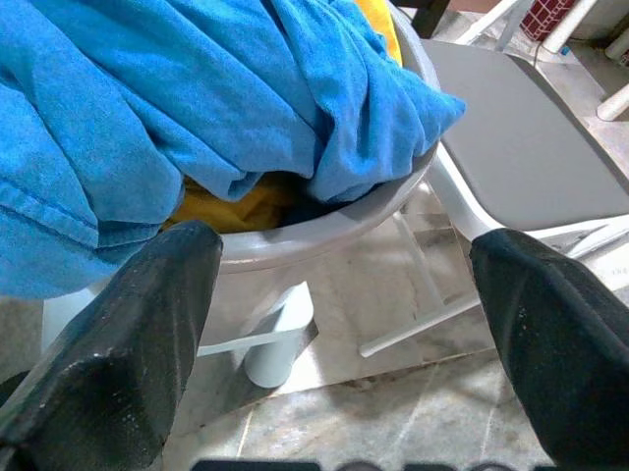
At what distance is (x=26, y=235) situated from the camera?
11.6cm

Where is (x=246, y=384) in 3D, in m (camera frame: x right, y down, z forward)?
(-0.126, 0.281, 0.730)

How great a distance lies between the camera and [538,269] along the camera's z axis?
0.248 feet

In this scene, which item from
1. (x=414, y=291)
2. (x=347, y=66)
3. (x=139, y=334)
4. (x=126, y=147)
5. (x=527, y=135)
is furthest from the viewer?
(x=414, y=291)

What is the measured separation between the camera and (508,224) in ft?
1.593

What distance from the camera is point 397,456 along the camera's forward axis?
28.82 inches

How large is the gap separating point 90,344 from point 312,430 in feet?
2.450

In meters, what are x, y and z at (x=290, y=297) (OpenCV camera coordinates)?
(-0.031, 0.085, 0.510)

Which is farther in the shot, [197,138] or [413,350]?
[413,350]

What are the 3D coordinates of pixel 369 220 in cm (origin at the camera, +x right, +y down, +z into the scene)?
(2.7, -0.6, 20.3)

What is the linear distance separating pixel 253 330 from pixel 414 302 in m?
0.525

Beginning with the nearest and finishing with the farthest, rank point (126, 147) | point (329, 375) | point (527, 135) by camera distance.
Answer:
point (126, 147) < point (527, 135) < point (329, 375)

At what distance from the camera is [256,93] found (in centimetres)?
14.2

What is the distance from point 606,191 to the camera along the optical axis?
2.002 ft

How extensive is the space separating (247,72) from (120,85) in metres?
0.041

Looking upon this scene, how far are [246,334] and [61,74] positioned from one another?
0.386 m

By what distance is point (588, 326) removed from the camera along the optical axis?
6.3 centimetres

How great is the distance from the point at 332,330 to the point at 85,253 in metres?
0.729

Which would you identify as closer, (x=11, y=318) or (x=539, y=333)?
(x=539, y=333)

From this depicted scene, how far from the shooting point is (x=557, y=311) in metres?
0.069

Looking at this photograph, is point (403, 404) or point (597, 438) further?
point (403, 404)

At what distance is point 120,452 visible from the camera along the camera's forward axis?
2.50 inches

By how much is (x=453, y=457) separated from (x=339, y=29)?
2.717ft
